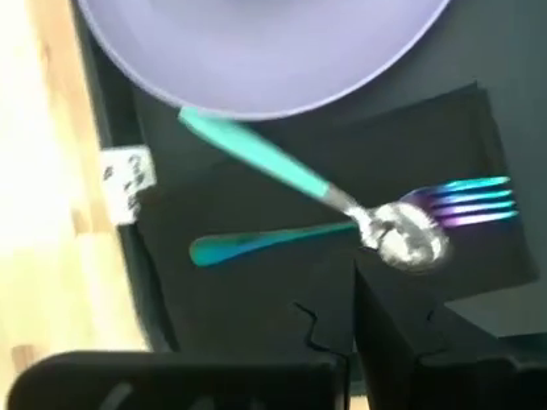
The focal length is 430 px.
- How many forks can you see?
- I can see one fork.
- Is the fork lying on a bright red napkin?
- No, the napkin is black.
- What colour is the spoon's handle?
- The spoon's handle is turquoise green.
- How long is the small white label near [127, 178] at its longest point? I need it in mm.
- 52 mm
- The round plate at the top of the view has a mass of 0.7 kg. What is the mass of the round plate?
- 0.7 kg
